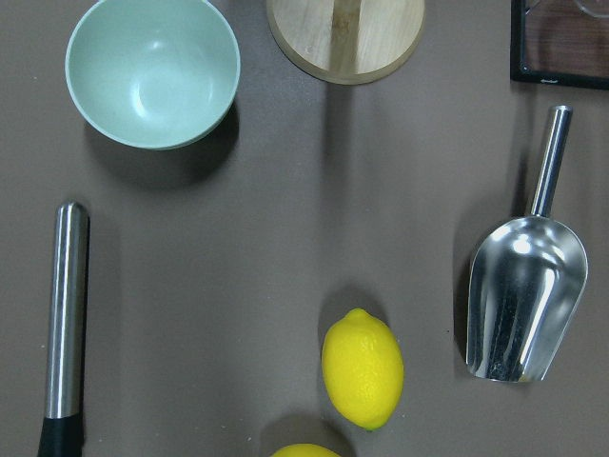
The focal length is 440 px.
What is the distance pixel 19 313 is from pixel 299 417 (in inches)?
9.97

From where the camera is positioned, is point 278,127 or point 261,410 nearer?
point 261,410

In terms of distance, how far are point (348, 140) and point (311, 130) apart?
35mm

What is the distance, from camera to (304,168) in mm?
400

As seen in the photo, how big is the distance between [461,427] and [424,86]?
31.2cm

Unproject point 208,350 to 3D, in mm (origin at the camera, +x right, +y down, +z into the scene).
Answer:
(-83, 106, 378)

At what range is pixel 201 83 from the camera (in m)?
0.392

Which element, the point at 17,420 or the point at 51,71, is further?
the point at 51,71

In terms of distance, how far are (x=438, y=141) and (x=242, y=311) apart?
0.238m

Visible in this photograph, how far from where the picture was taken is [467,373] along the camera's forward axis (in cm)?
39.2

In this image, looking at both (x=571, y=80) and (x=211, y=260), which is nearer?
(x=211, y=260)

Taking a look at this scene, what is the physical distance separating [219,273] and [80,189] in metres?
0.142

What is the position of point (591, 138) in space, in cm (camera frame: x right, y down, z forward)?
(27.5, -8.5, 42.2)

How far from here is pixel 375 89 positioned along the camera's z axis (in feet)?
1.353

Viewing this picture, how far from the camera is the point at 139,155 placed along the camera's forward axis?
0.391 meters

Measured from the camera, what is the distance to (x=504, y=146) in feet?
1.363

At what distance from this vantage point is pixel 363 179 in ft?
1.322

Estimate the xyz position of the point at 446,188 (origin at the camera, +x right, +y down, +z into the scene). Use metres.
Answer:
(0.131, -0.035, 0.407)

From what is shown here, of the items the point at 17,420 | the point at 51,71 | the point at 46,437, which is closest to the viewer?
the point at 46,437

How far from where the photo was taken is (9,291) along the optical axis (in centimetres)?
37.2

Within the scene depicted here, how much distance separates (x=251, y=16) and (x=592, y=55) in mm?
327

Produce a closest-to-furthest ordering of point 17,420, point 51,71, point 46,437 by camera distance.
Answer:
point 46,437 → point 17,420 → point 51,71

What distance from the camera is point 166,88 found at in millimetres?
393
